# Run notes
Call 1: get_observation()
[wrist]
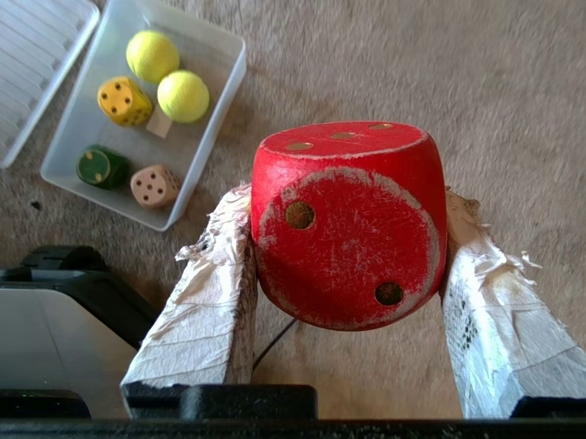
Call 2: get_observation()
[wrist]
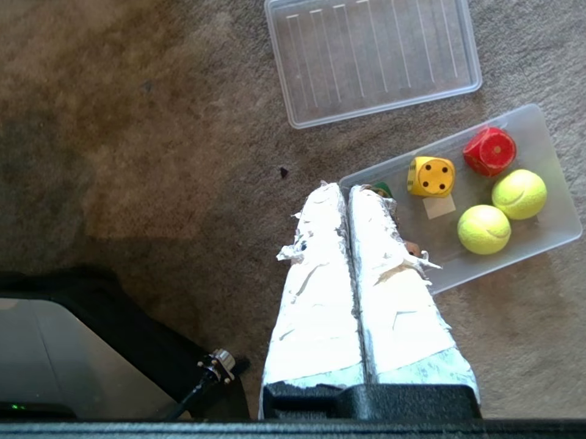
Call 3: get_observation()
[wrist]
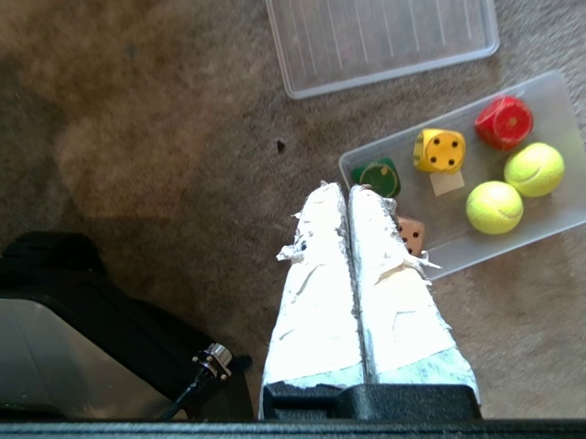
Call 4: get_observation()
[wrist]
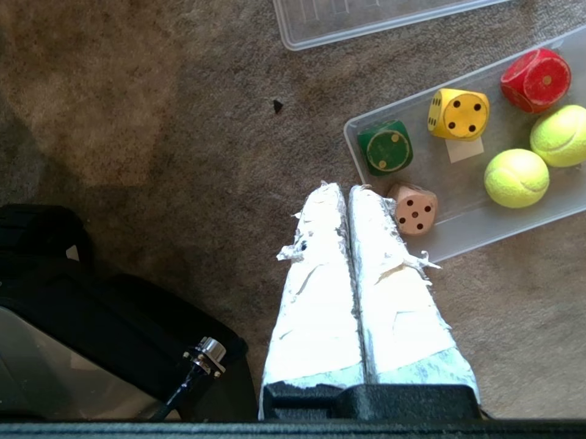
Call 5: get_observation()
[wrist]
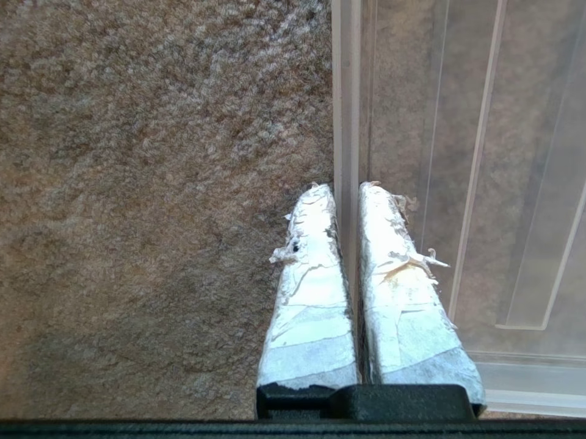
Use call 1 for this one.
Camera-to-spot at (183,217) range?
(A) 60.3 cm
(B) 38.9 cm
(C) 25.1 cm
A
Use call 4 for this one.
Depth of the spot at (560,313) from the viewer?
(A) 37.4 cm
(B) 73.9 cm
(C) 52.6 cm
C
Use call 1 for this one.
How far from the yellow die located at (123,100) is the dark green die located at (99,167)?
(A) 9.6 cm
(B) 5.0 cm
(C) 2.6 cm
A
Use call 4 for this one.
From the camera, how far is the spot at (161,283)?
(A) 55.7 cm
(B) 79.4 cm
A
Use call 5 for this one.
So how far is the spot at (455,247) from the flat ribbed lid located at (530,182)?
3.2 cm
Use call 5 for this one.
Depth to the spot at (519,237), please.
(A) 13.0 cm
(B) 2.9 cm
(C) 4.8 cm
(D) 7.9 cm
A
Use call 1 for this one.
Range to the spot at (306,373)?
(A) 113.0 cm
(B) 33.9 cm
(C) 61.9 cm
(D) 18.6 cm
C
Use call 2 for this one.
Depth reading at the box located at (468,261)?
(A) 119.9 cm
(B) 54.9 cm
B
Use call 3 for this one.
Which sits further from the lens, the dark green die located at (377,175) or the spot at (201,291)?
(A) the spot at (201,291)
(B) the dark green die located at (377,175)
A
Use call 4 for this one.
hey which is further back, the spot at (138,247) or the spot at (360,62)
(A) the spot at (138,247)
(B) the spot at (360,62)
A
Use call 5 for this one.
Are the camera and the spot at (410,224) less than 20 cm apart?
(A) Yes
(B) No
A
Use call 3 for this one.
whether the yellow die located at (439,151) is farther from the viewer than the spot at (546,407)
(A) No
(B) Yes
A
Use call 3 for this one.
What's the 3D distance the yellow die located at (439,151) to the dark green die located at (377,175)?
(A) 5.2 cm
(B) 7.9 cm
B
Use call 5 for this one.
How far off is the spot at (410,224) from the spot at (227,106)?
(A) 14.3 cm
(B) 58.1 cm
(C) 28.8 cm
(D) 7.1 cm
D
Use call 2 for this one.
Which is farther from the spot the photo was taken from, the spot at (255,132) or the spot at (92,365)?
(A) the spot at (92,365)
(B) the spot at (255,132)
B
